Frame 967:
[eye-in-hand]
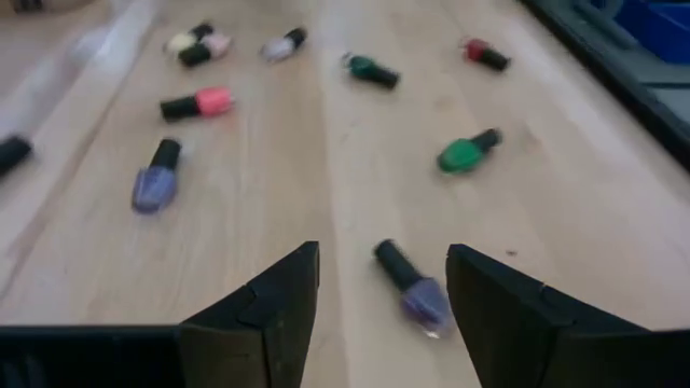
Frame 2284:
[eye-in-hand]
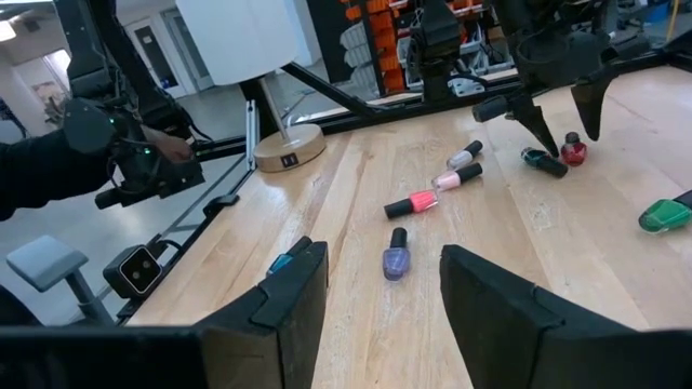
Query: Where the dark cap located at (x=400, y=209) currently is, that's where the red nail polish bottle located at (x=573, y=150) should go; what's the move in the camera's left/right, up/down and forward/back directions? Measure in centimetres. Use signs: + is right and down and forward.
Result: [-19.7, 6.7, 0.8]
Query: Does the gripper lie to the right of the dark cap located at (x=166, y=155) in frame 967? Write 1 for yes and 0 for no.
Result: 1
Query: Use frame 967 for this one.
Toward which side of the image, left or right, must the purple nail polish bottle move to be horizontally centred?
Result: right
